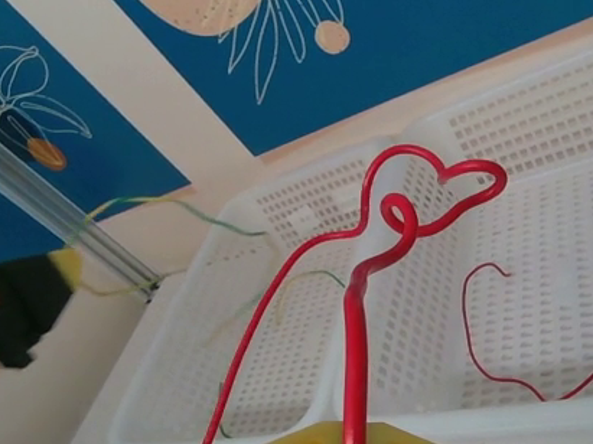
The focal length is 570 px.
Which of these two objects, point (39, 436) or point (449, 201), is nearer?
point (449, 201)

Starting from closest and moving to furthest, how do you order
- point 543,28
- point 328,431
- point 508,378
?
point 328,431 → point 508,378 → point 543,28

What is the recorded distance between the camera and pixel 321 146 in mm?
673

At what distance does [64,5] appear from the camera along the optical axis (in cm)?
64.3

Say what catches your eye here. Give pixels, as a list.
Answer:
- red wire (352, 327)

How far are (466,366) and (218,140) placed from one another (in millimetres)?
420

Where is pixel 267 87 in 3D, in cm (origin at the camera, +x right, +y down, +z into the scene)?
(-3.0, -14.7, 63.4)

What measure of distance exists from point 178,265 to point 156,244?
5.6 centimetres

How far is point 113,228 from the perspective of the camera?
955 millimetres

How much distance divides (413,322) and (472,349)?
0.056 meters

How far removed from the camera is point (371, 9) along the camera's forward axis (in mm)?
527

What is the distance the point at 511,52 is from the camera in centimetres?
51.0

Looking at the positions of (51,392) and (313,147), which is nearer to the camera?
(313,147)

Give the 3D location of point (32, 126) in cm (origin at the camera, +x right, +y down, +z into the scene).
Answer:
(-36.2, -13.1, 82.0)

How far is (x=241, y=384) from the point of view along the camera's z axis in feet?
2.063

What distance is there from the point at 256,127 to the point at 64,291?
323mm

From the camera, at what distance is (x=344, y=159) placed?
63.0 centimetres

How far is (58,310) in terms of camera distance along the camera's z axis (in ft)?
1.418
